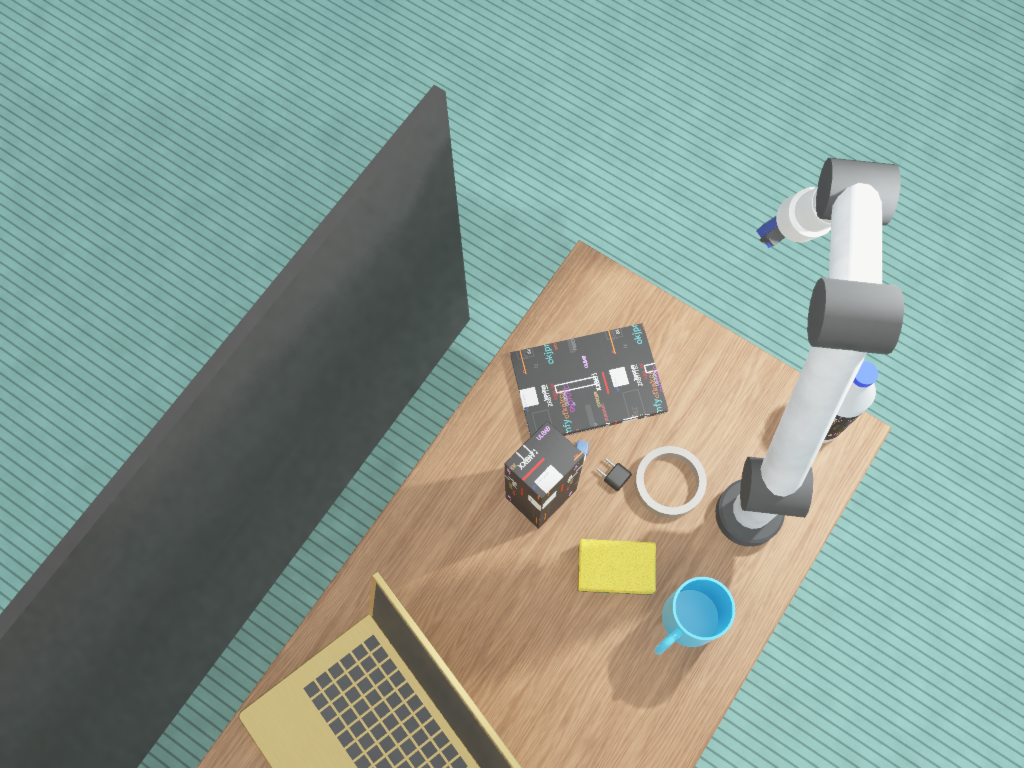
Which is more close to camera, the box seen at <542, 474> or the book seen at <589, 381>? the box
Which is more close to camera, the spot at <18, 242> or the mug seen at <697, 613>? the mug seen at <697, 613>
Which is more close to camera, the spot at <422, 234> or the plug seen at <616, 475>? the plug seen at <616, 475>
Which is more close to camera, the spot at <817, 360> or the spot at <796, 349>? the spot at <817, 360>
